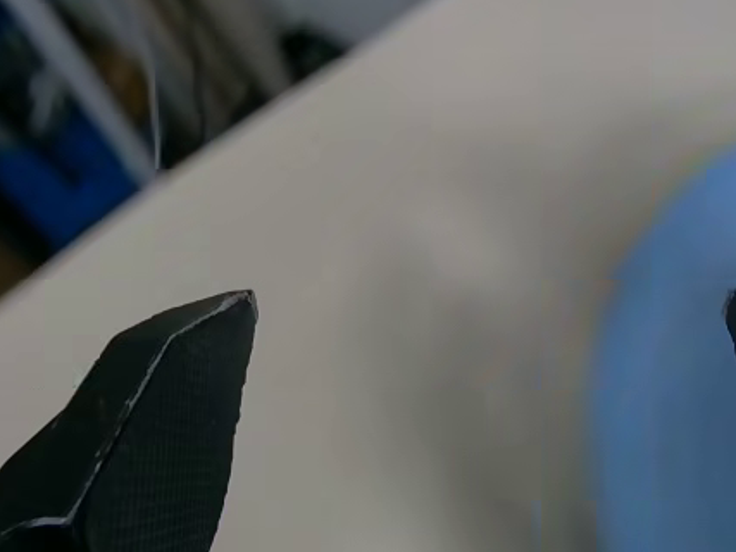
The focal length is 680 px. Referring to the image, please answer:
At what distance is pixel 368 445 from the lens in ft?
0.499

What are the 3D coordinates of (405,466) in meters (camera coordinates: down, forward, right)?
(0.041, 0.148, 0.008)

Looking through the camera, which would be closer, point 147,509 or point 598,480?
point 147,509

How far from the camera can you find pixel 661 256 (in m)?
0.146

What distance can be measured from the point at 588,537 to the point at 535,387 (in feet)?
0.111

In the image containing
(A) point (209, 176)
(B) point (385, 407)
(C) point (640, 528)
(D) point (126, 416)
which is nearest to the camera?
(D) point (126, 416)

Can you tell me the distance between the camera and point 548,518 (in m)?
0.137

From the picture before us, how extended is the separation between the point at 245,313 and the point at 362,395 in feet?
0.216

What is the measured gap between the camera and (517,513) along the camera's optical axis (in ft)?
0.457

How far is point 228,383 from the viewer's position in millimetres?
92

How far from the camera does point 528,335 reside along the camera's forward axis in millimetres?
160

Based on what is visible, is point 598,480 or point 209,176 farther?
point 209,176

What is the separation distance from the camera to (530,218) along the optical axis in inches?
7.02

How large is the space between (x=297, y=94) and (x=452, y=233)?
8.3 centimetres

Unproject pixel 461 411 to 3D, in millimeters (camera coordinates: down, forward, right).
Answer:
(31, 153, 21)

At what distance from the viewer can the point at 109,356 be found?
7.8cm

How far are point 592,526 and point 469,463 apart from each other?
2.8 cm

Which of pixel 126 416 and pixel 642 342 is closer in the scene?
pixel 126 416

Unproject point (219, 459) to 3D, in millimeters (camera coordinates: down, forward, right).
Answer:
(23, 88, -18)

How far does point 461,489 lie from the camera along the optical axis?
144 millimetres

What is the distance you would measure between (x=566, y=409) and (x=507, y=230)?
5.1cm

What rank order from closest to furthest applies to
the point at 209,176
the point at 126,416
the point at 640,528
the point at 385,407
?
the point at 126,416 → the point at 640,528 → the point at 385,407 → the point at 209,176
